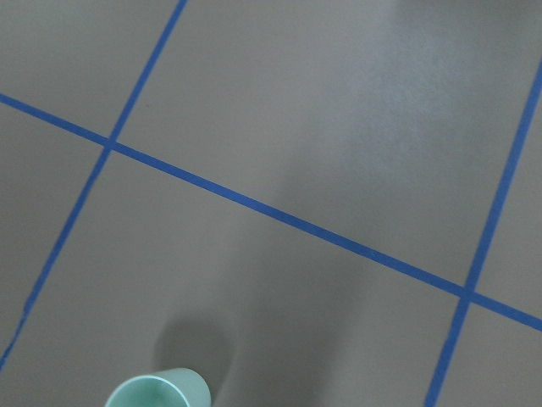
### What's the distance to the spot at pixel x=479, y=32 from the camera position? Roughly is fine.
~419 mm

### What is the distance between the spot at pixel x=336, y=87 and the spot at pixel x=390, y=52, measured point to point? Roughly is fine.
~71 mm

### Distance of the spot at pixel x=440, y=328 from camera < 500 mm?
yes

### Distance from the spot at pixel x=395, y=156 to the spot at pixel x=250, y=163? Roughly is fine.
~156 mm

